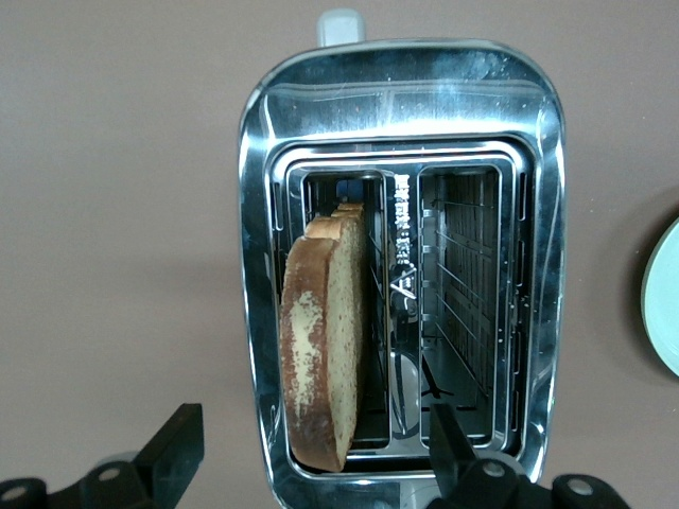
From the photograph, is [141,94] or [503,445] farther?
[141,94]

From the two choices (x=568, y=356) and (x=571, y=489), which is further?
(x=568, y=356)

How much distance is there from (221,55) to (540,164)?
0.28 metres

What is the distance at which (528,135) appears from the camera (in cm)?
17.8

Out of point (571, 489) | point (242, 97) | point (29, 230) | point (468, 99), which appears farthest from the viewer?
point (29, 230)

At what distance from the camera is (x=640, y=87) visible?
34.5 centimetres

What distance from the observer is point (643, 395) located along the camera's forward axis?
39.5 cm

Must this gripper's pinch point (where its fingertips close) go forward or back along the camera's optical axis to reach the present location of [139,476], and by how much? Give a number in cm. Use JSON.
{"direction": "back", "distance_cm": 5.8}

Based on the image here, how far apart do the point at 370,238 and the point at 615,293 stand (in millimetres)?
298

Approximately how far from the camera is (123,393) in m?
0.40

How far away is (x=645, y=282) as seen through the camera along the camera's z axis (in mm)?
355

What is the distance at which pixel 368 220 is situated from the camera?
0.20m

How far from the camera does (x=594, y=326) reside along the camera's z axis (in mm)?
385

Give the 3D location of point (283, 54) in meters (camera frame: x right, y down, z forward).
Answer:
(-0.050, -0.172, 0.344)

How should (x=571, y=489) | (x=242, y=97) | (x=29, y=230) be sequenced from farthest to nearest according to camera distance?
(x=29, y=230)
(x=242, y=97)
(x=571, y=489)

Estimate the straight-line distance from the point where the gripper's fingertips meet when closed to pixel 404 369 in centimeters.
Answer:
5.4

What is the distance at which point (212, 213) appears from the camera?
0.37 m

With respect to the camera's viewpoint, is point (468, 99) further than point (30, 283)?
No

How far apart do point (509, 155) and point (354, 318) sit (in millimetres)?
101

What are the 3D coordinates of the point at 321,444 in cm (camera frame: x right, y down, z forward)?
(-0.8, 7.1, 15.7)

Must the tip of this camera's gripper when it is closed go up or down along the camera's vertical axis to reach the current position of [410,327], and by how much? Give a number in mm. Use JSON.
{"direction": "up", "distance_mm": 30}

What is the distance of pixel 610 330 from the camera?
0.38 metres

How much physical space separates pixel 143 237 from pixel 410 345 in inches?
11.18

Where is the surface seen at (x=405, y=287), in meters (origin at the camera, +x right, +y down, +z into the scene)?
(0.029, 0.013, 0.192)

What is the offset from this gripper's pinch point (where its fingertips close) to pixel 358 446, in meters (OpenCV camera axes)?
(0.018, 0.032, 0.041)

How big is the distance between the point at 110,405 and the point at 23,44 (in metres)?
0.34

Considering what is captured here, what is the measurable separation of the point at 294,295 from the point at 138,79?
0.30 m
